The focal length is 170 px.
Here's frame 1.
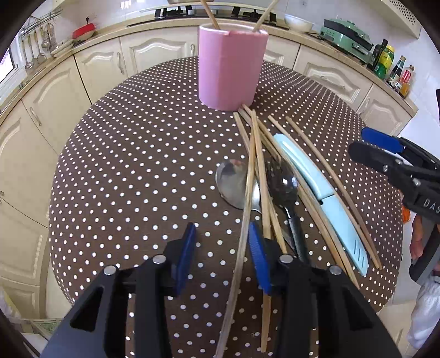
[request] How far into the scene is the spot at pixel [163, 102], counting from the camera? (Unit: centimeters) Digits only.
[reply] 22.3
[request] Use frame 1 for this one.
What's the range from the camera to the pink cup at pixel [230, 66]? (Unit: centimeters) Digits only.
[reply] 15.9
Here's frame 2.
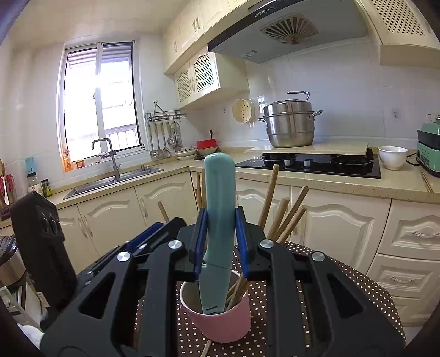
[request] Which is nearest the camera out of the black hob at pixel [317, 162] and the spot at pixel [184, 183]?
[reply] black hob at pixel [317, 162]
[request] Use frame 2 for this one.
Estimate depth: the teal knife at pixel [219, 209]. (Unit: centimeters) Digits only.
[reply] 12.1
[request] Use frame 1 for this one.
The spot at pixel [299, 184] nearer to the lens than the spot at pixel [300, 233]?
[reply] no
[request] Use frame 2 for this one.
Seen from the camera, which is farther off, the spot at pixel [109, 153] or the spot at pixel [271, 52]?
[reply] spot at pixel [109, 153]
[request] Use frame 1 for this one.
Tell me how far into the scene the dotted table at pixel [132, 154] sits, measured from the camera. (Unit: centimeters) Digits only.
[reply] 17.3
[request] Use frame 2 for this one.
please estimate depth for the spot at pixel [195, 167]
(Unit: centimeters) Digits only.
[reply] 118.5
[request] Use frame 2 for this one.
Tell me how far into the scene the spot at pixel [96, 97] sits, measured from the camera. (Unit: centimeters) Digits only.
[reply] 124.9
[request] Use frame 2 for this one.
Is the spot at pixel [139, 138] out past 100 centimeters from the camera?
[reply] yes
